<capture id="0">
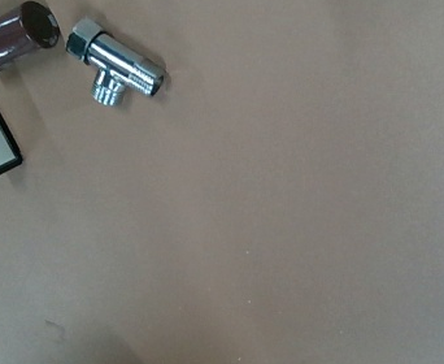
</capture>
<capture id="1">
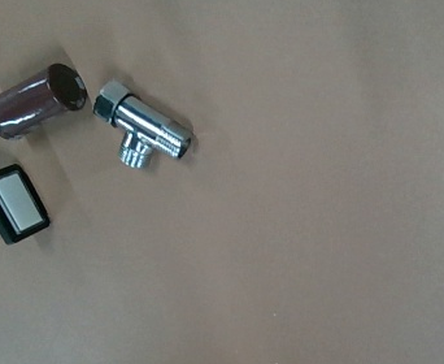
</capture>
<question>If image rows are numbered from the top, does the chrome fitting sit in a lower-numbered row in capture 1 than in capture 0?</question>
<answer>no</answer>
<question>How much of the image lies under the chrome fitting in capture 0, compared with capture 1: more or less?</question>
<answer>more</answer>
